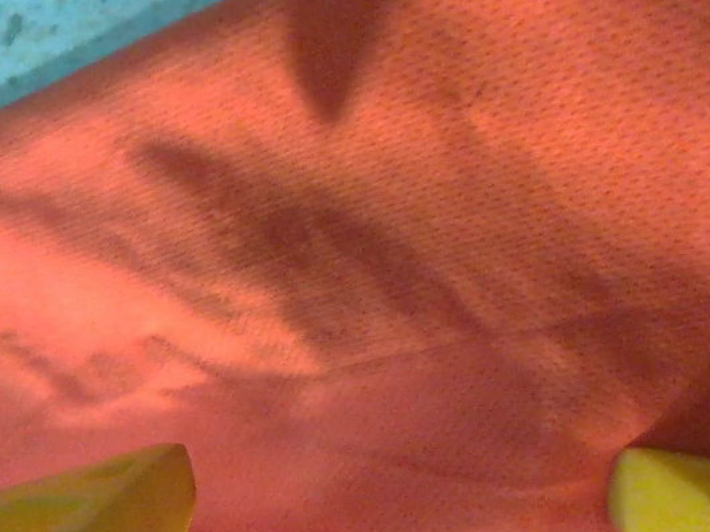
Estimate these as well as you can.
jaw tip to the orange cloth at [419, 230] distance	4.3 cm
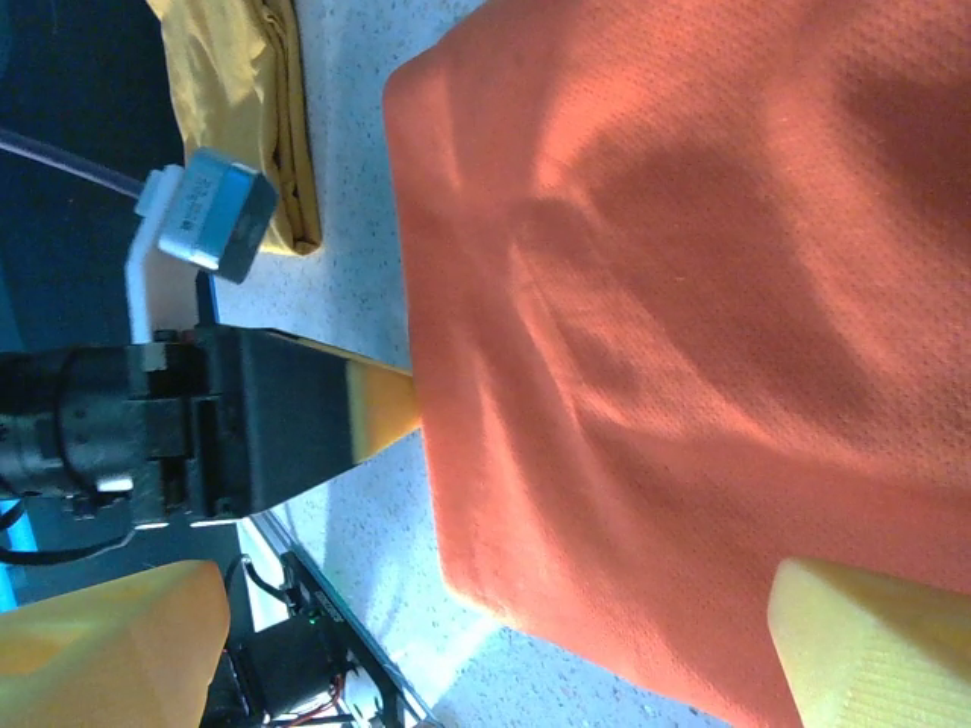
jaw tip to the cloth at [686, 213] distance	9.1 cm
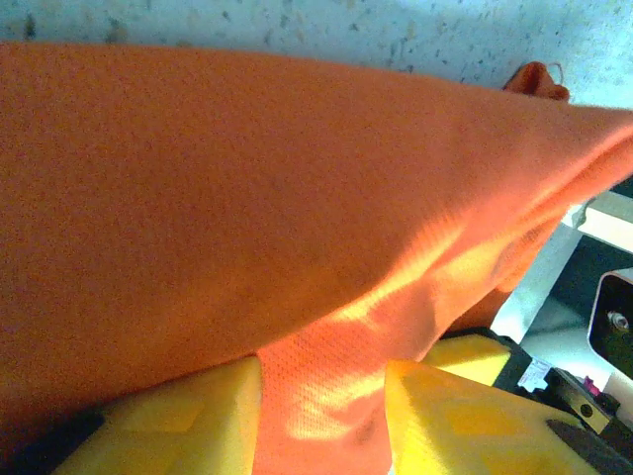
jaw tip to the orange cloth at [203, 202] distance	5.2 cm
